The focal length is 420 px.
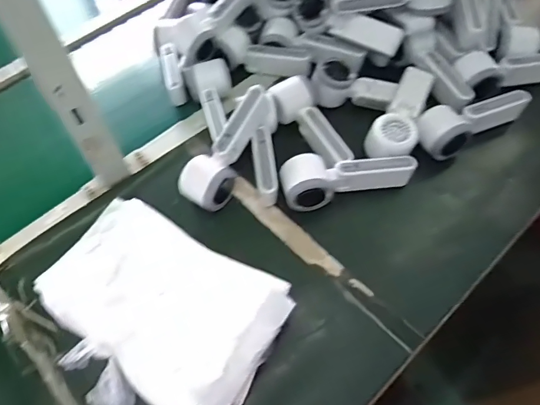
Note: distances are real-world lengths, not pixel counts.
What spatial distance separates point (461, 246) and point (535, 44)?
1.135 feet

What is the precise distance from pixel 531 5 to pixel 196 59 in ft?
1.990

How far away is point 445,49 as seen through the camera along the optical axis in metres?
0.655

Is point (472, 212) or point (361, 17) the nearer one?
point (472, 212)

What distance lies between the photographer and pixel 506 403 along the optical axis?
39.67 inches

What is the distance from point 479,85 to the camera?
62.1cm

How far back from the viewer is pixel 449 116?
566mm

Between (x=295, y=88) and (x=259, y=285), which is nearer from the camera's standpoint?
(x=259, y=285)

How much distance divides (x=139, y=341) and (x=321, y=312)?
0.670ft

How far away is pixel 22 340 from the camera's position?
46.0 cm

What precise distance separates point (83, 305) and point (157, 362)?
3.97 inches

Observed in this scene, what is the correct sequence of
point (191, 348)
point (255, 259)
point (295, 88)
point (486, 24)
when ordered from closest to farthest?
1. point (191, 348)
2. point (255, 259)
3. point (295, 88)
4. point (486, 24)

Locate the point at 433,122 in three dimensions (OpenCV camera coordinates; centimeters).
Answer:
(21.4, -10.6, 56.7)

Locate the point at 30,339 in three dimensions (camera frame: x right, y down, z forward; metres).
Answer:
(-0.273, 0.156, 0.458)

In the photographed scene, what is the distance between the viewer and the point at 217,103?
59.9cm

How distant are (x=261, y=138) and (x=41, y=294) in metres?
0.321

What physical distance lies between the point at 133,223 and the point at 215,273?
0.111m

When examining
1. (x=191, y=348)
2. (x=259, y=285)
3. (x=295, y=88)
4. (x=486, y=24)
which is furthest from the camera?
(x=486, y=24)

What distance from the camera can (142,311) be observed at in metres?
0.410

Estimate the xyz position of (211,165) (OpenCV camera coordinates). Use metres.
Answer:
(-0.075, -0.047, 0.522)

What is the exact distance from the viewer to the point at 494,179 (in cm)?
56.9

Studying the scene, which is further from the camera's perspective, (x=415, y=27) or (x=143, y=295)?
(x=415, y=27)

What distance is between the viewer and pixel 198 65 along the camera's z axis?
61.6cm
